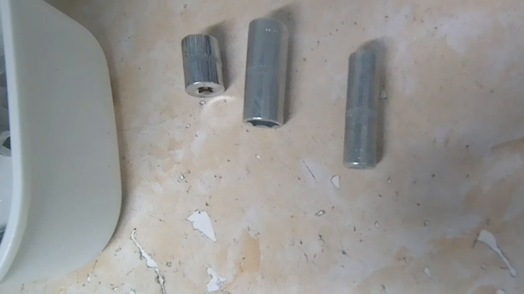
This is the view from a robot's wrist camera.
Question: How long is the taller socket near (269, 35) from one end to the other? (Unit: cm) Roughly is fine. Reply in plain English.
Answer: 5cm.

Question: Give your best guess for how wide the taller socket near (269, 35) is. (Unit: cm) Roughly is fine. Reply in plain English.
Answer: About 2cm, judging by the image.

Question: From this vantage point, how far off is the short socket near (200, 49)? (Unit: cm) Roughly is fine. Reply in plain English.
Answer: 19cm, roughly.

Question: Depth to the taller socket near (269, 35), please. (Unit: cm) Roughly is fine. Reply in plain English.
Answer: 17cm.

